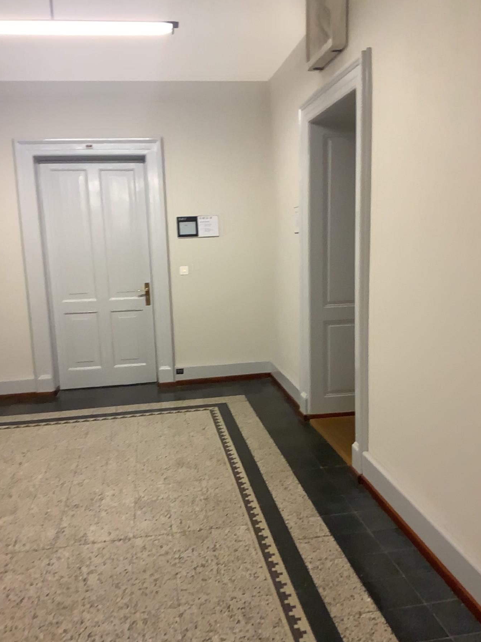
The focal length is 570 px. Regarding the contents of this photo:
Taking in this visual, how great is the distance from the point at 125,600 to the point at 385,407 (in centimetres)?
169

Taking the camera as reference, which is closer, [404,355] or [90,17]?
[404,355]

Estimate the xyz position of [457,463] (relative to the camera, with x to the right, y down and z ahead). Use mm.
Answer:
(922, 603, 2417)

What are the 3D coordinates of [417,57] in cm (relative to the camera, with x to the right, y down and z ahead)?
(82, -122, 264)

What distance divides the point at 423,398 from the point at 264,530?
1.05 meters

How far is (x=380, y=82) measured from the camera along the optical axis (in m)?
3.04

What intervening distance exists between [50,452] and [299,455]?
1.77 m

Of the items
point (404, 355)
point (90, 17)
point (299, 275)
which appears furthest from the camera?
point (299, 275)

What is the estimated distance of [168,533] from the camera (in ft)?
9.62

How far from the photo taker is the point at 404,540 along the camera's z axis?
277 centimetres

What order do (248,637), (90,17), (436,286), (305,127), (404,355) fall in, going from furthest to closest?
(305,127) → (90,17) → (404,355) → (436,286) → (248,637)

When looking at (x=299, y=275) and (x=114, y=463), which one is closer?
(x=114, y=463)

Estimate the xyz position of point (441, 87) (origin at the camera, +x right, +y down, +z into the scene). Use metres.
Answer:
(0.86, -1.00, 2.45)

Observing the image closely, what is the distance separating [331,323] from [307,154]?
52.5 inches

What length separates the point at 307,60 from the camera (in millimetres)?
4275

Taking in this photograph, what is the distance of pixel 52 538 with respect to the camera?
2909mm

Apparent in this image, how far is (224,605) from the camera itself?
236 centimetres

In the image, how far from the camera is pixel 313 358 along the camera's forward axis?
4598 mm

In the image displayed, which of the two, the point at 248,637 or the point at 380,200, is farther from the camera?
the point at 380,200

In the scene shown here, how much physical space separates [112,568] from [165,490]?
2.64 feet

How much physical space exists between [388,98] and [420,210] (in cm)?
70

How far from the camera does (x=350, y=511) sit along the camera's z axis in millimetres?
3089

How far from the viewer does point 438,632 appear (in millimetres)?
2172
